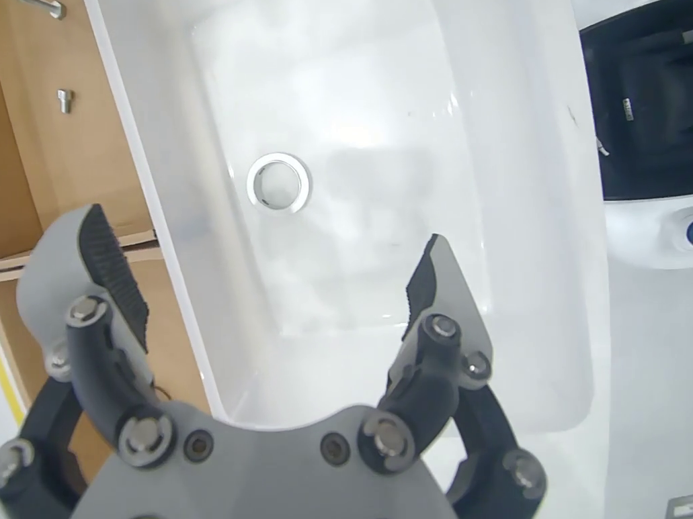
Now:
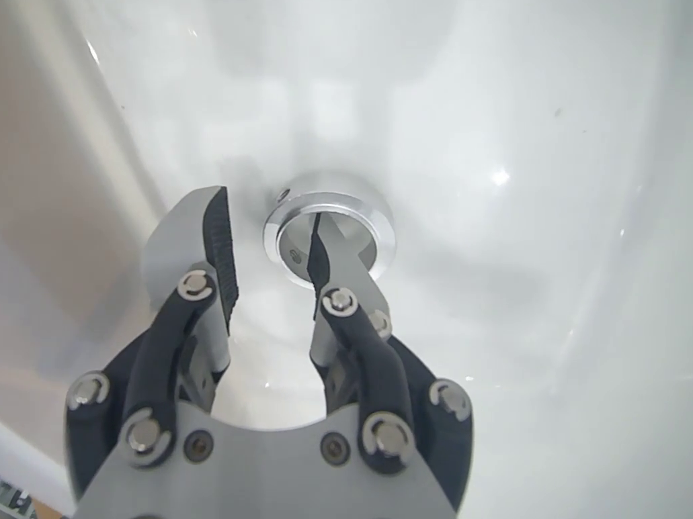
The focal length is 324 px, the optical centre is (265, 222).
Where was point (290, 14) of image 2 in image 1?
[291, 82]
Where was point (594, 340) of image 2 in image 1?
[491, 256]
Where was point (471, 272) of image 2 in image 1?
[394, 207]
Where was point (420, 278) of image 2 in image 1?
[367, 215]
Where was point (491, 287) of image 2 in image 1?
[409, 217]
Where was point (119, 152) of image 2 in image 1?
[208, 149]
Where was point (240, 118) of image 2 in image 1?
[269, 127]
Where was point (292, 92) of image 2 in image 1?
[292, 114]
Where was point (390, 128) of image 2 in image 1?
[336, 126]
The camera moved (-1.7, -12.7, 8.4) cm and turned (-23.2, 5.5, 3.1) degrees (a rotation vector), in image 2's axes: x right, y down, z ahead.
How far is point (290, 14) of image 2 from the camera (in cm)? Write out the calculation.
Same point in image 1: (291, 82)
Lens distortion: small
Corrected for the turn = (291, 82) rotated by (23.2, -5.5, -3.1) degrees = (248, -120)
Shift in y = -120 - 14 = -134 px
Pixels from centre = -120 - 222 = -342 px
Depth = (focal length * move down - pixels from centre * move ahead) / shift = (324 * (-12.7) - (-342) * 8.4) / (-134) = (-4114.8 - (-2872.8)) / (-134) = -1242 / (-134) = 9.3 cm
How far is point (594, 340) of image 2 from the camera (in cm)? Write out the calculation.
Same point in image 1: (491, 256)
Lens distortion: too large to triangulate
Depth by eye ~ 13.5 cm
